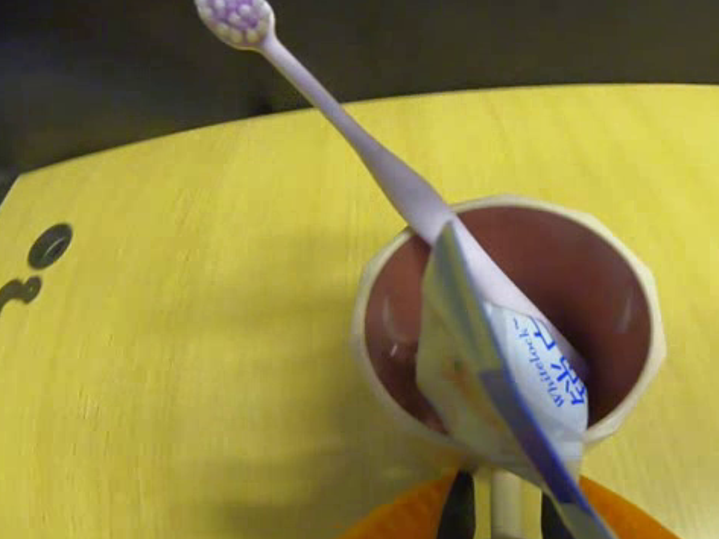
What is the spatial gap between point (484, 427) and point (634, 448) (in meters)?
0.173

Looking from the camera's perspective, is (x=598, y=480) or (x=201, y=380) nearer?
(x=598, y=480)

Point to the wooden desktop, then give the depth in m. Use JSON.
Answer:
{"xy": [151, 416], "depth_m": 0.261}

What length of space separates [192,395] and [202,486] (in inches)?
2.35

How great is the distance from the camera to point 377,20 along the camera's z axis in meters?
0.315

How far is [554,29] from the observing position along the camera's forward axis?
310 mm

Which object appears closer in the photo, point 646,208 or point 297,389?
point 297,389

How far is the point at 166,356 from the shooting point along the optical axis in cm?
28.6

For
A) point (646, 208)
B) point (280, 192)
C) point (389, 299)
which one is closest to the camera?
point (389, 299)

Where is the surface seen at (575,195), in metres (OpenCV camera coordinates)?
(0.146, -0.059, 0.306)

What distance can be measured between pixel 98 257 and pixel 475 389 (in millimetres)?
366

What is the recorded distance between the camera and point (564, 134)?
13.75 inches

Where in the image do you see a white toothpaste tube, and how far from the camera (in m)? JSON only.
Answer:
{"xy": [508, 386], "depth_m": 0.069}

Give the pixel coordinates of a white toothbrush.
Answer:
(333, 113)

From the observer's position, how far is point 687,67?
330 mm

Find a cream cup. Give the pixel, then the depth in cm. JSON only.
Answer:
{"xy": [640, 310], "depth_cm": 10.1}

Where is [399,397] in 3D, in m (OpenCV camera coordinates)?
(0.007, 0.031, 0.102)

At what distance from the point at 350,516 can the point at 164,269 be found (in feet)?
0.730

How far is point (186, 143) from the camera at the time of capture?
1.406 ft

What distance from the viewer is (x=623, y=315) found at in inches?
4.27

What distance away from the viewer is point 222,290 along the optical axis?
309mm
